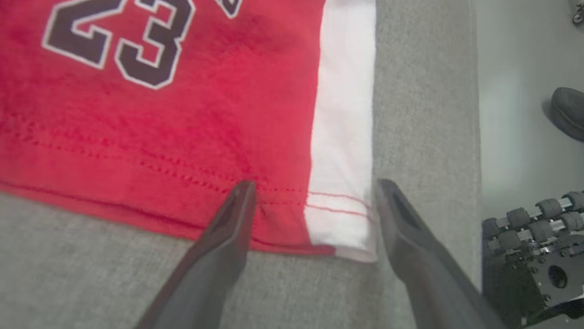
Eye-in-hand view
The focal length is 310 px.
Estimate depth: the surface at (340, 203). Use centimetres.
10.2 cm

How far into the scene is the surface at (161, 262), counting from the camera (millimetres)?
90 mm

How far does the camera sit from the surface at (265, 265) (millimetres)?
99 mm

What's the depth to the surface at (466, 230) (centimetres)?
12.5 cm

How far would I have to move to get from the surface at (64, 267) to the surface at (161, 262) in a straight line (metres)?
0.024 m

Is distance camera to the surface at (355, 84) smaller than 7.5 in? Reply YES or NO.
YES

